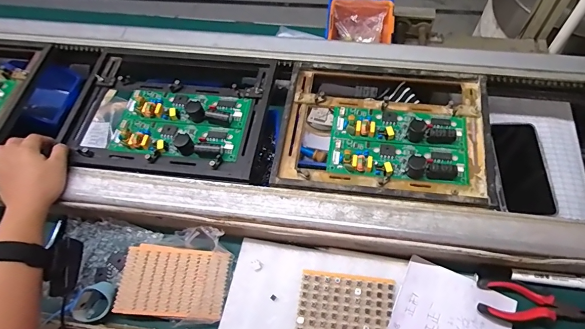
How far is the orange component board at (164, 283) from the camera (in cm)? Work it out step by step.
Endpoints: (120, 276), (226, 287)
Actual size ≈ 14.2 cm
Apparent size = sqrt((226 - 120)^2 + (287 - 276)^2) = 107 px
Focal length ≈ 350 px
Depth = focal length * actual size / apparent size = 350 * 14.2 / 107 = 46.4 cm
